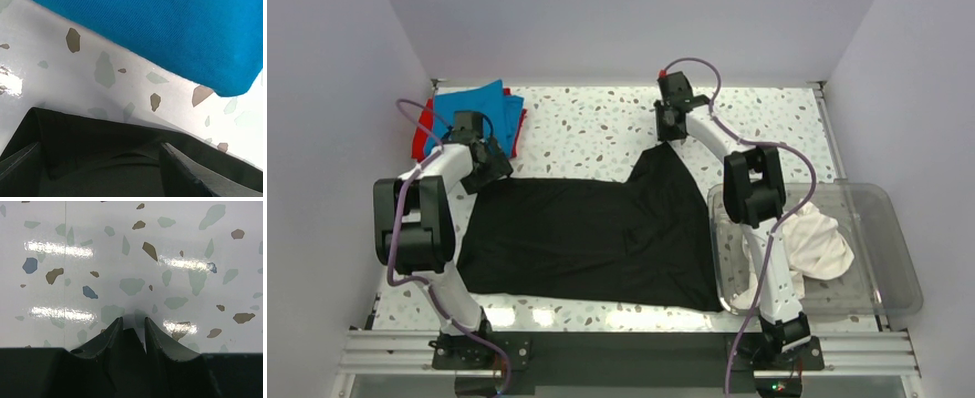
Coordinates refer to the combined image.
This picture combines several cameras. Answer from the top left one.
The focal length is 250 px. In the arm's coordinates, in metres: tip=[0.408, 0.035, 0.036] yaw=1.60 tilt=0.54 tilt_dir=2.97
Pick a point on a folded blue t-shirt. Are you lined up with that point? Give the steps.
Folded blue t-shirt: pixel (162, 8)
Spot straight below the gripper: (98, 132)
Offset right in the image ≈ 0.017 m
Offset up in the image ≈ 0.075 m
Image right, in the arm's axes = (cos(yaw), sin(yaw)) = (cos(1.60), sin(1.60)) = (-0.029, 1.000)
Image up, in the arm's axes = (-sin(yaw), cos(yaw)) = (-1.000, -0.029)
Move = offset right × image right + offset up × image up = 0.017 × (-0.029, 1.000) + 0.075 × (-1.000, -0.029) = (-0.075, 0.015) m
New position = tip + move = (0.408, 0.035) + (-0.075, 0.015) = (0.333, 0.050) m
Distance to move = √((-0.075)² + 0.015²) = 0.076 m
Lined up (within 0.02 m)? 0.076 ≥ 0.02, so no
